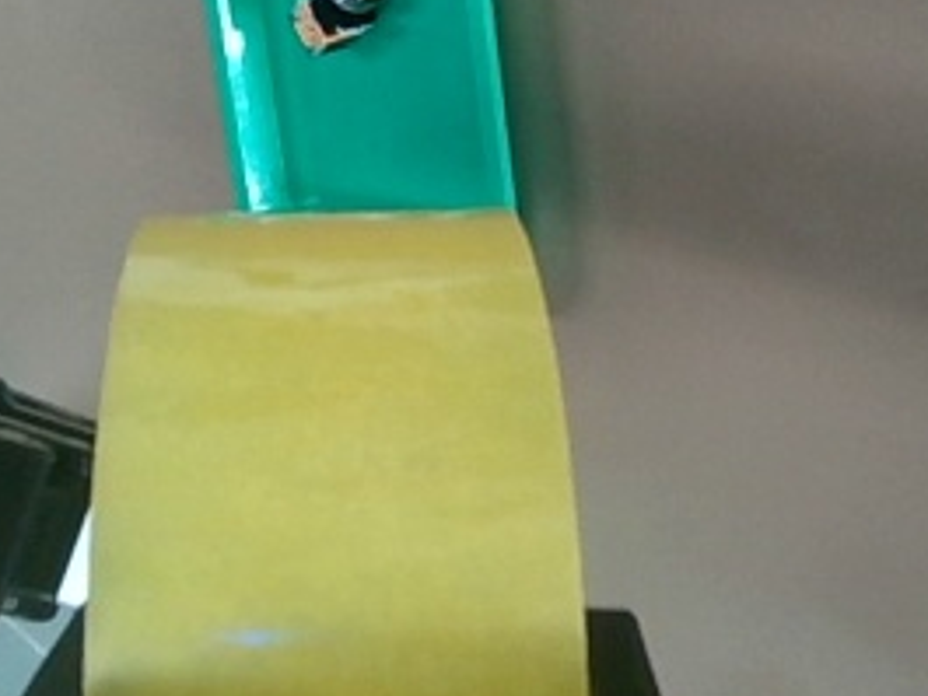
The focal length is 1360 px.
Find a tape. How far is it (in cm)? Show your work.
Position in the image: (334, 662)
Edge pixels: (89, 617), (579, 617)
Apparent size = 579 − 89 = 490 px
True size ≈ 4.8 cm
Depth = focal length × true size ÷ apparent size = 1360 × 4.8 ÷ 490 = 13.3 cm
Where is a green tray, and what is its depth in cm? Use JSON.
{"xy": [390, 120], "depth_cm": 83.9}
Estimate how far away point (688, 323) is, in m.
0.722
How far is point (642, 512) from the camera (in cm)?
78.7
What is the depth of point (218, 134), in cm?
100.5
